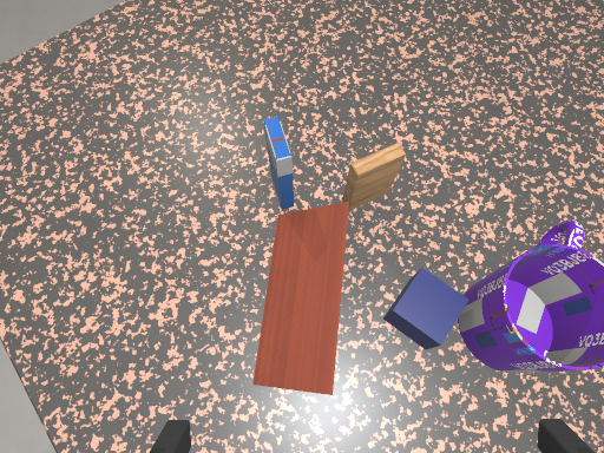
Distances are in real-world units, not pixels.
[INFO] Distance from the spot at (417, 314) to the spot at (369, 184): 10 cm
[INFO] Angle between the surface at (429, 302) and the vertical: 90°
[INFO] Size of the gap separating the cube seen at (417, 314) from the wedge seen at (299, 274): 4 cm
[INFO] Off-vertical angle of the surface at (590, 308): 1°
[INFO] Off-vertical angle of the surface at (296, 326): 52°
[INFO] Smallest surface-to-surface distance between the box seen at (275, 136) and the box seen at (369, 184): 4 cm
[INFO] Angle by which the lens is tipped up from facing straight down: 21°
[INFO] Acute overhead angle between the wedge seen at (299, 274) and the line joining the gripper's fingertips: 83°
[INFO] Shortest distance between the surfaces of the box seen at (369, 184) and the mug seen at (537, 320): 10 cm
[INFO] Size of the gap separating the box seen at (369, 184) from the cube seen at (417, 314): 7 cm
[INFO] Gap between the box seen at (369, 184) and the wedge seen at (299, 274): 1 cm
